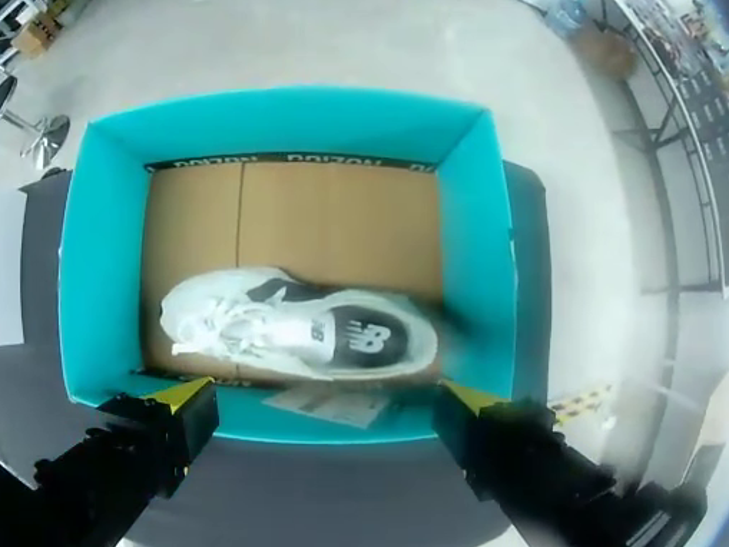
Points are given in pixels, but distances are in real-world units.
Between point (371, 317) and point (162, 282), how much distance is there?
26.4 cm

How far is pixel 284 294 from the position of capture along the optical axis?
277 millimetres

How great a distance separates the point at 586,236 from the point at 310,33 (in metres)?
0.579

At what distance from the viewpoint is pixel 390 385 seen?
1.126ft

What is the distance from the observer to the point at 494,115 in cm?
40.9

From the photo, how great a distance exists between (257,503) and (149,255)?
0.379 metres

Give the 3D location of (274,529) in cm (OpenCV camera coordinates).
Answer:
(-12.2, 38.9, 32.1)

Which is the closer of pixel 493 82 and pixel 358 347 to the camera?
pixel 358 347

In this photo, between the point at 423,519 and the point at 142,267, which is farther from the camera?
the point at 423,519

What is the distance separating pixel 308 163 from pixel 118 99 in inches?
14.93

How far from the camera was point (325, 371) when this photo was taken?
0.260 meters

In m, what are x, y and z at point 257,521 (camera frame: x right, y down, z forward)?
(-0.147, 0.375, 0.318)

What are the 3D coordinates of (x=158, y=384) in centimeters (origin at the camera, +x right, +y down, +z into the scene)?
(-23.1, 12.8, 27.0)

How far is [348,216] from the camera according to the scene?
358 millimetres

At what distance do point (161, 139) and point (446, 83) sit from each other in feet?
1.333

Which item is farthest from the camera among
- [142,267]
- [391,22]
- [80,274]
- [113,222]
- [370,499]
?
[391,22]

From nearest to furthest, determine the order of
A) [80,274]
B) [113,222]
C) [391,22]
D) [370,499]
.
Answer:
1. [80,274]
2. [113,222]
3. [370,499]
4. [391,22]

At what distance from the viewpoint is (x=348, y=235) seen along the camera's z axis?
0.357 meters

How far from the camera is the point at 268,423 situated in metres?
0.218

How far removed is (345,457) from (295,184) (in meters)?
0.357

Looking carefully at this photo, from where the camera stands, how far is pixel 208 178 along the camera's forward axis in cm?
33.8

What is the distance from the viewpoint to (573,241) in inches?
16.81

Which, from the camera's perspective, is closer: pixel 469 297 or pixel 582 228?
pixel 469 297
